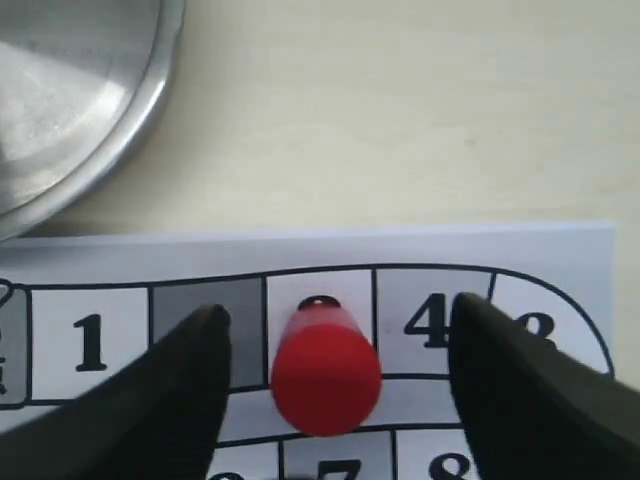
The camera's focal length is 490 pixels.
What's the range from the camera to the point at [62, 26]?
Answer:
Roughly 21 centimeters.
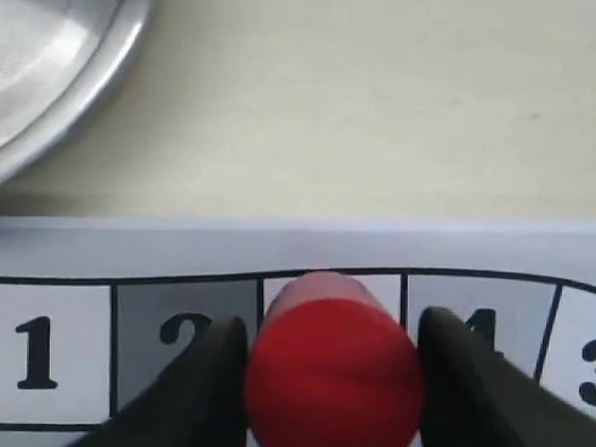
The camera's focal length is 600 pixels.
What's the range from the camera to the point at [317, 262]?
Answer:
Roughly 19 centimeters.
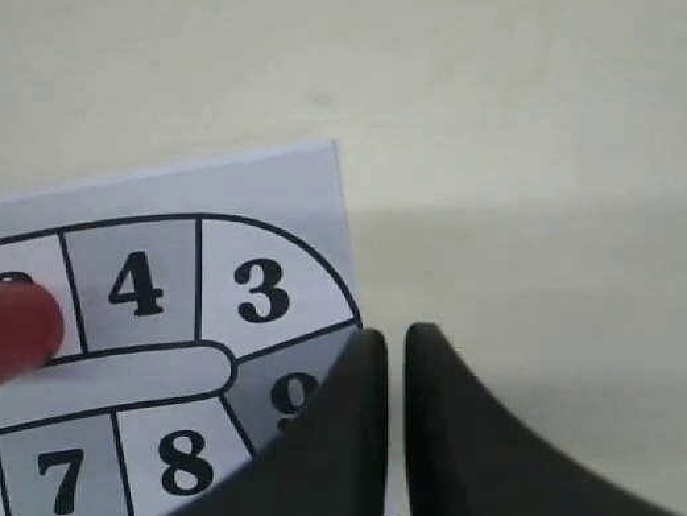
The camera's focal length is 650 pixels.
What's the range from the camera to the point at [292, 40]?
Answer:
Roughly 22 centimeters.
